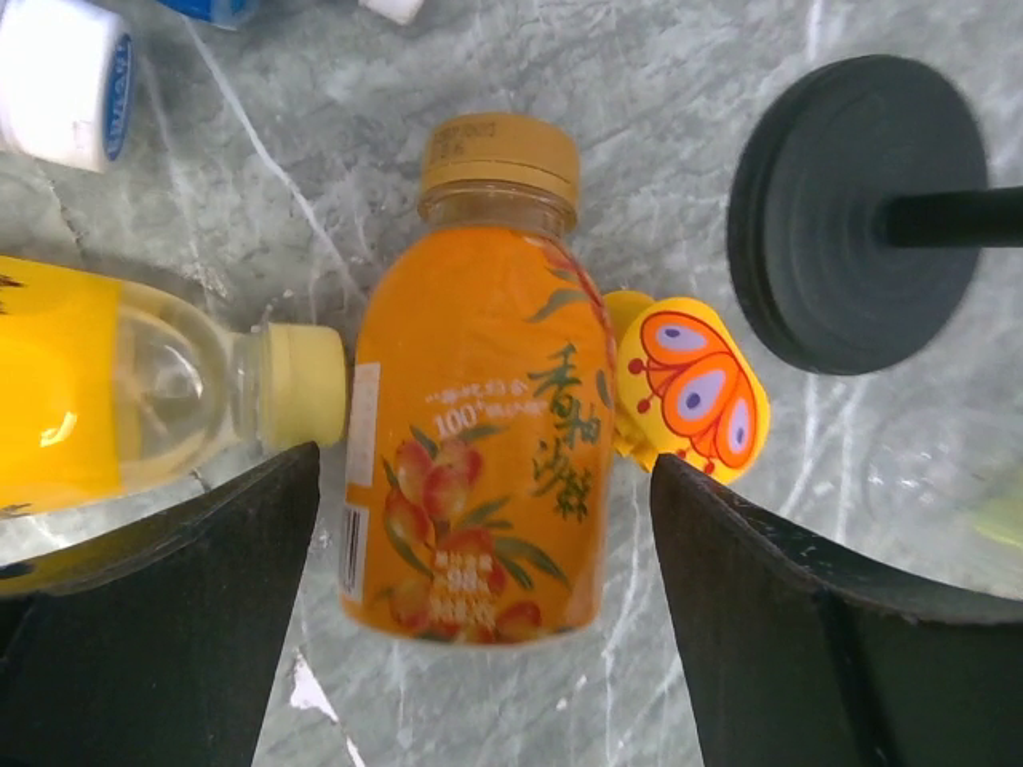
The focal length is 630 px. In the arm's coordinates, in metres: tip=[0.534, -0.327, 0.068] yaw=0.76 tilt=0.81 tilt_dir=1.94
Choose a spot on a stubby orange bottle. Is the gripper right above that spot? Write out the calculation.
Stubby orange bottle: pixel (481, 449)
Where the gripper would land: (484, 461)
Error right in the image ~ -0.009 m
Error up in the image ~ 0.010 m
Image right, in the arm's axes = (cos(yaw), sin(yaw)) = (cos(0.76), sin(0.76)) = (0.725, 0.689)
Image up, in the arm's axes = (-sin(yaw), cos(yaw)) = (-0.689, 0.725)
Move = error right * image right + error up * image up = -0.009 * (0.725, 0.689) + 0.010 * (-0.689, 0.725) = (-0.013, 0.001) m
Goal = tip + move = (0.534, -0.327) + (-0.013, 0.001) = (0.521, -0.326) m
Distance to move = sqrt((-0.013)**2 + 0.001**2) = 0.013 m
Lined up (within 0.02 m)? 0.013 < 0.02, so yes
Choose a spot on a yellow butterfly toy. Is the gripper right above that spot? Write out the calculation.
Yellow butterfly toy: pixel (688, 385)
Where the gripper would land: (484, 461)
Error right in the image ~ 0.065 m
Error up in the image ~ 0.014 m
Image right, in the arm's axes = (cos(yaw), sin(yaw)) = (cos(0.76), sin(0.76)) = (0.725, 0.689)
Image up, in the arm's axes = (-sin(yaw), cos(yaw)) = (-0.689, 0.725)
Move = error right * image right + error up * image up = 0.065 * (0.725, 0.689) + 0.014 * (-0.689, 0.725) = (0.037, 0.055) m
Goal = tip + move = (0.534, -0.327) + (0.037, 0.055) = (0.571, -0.272) m
Distance to move = sqrt(0.037**2 + 0.055**2) = 0.066 m
Lined up (within 0.02 m)? 0.066 >= 0.02, so no
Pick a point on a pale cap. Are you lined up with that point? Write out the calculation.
Pale cap: pixel (306, 385)
Where the gripper would land: (484, 461)
Error right in the image ~ -0.039 m
Error up in the image ~ 0.020 m
Image right, in the arm's axes = (cos(yaw), sin(yaw)) = (cos(0.76), sin(0.76)) = (0.725, 0.689)
Image up, in the arm's axes = (-sin(yaw), cos(yaw)) = (-0.689, 0.725)
Move = error right * image right + error up * image up = -0.039 * (0.725, 0.689) + 0.020 * (-0.689, 0.725) = (-0.042, -0.012) m
Goal = tip + move = (0.534, -0.327) + (-0.042, -0.012) = (0.492, -0.339) m
Distance to move = sqrt((-0.042)**2 + (-0.012)**2) = 0.044 m
Lined up (within 0.02 m)? 0.044 >= 0.02, so no
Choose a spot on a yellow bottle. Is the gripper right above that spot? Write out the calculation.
Yellow bottle: pixel (96, 401)
Where the gripper would land: (484, 461)
Error right in the image ~ -0.078 m
Error up in the image ~ 0.020 m
Image right, in the arm's axes = (cos(yaw), sin(yaw)) = (cos(0.76), sin(0.76)) = (0.725, 0.689)
Image up, in the arm's axes = (-sin(yaw), cos(yaw)) = (-0.689, 0.725)
Move = error right * image right + error up * image up = -0.078 * (0.725, 0.689) + 0.020 * (-0.689, 0.725) = (-0.070, -0.039) m
Goal = tip + move = (0.534, -0.327) + (-0.070, -0.039) = (0.464, -0.366) m
Distance to move = sqrt((-0.070)**2 + (-0.039)**2) = 0.080 m
Lined up (within 0.02 m)? 0.080 >= 0.02, so no
